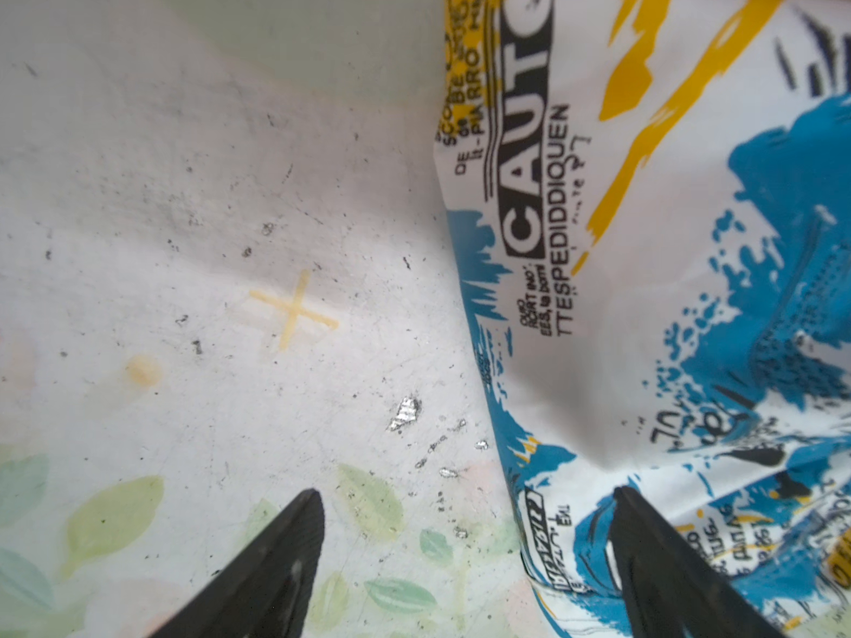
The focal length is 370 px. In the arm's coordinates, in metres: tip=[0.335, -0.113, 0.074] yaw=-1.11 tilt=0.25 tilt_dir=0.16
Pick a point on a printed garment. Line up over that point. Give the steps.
Printed garment: at (719, 168)
Going straight down, the gripper lands at: (455, 396)
Gap right in the image ≈ 0.053 m
Gap up in the image ≈ 0.080 m
Image right, in the arm's axes = (cos(yaw), sin(yaw)) = (cos(-1.11), sin(-1.11)) = (0.445, -0.896)
Image up, in the arm's axes = (-sin(yaw), cos(yaw)) = (0.896, 0.445)
Move = gap right × image right + gap up × image up = 0.053 × (0.445, -0.896) + 0.080 × (0.896, 0.445) = (0.095, -0.012) m
New position = tip + move = (0.335, -0.113) + (0.095, -0.012) = (0.430, -0.125) m
Length of the move = √(0.095² + (-0.012)²) = 0.096 m
Lined up before the move (within 0.02 m)? 0.096 ≥ 0.02, so no
